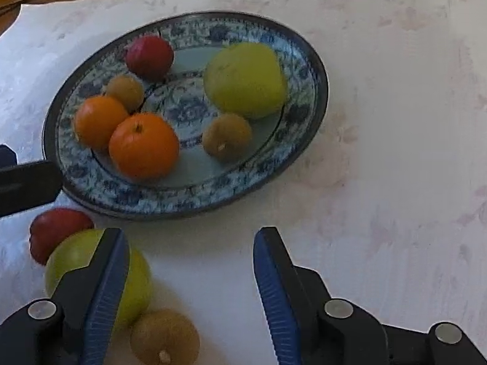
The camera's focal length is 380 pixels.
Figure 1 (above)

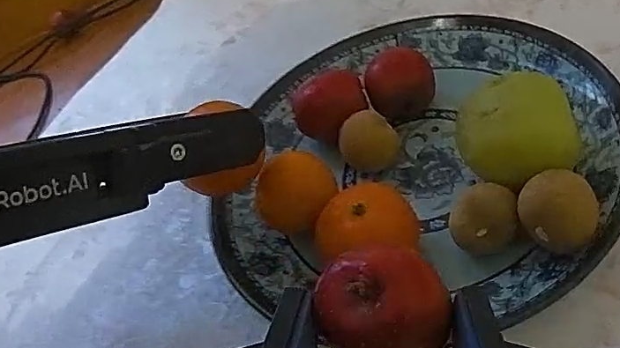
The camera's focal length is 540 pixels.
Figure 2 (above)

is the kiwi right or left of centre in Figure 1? left
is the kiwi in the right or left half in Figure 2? right
